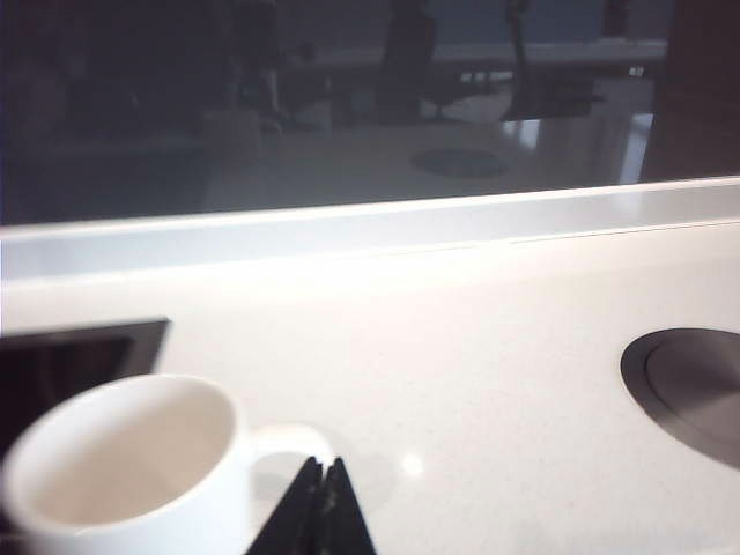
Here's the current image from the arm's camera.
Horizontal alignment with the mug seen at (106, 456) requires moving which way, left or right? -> Left.
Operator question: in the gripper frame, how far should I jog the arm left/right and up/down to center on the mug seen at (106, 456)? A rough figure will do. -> Left: 11 cm, down: 11 cm.
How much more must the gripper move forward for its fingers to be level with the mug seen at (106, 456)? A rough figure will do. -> Approximately 9 cm.
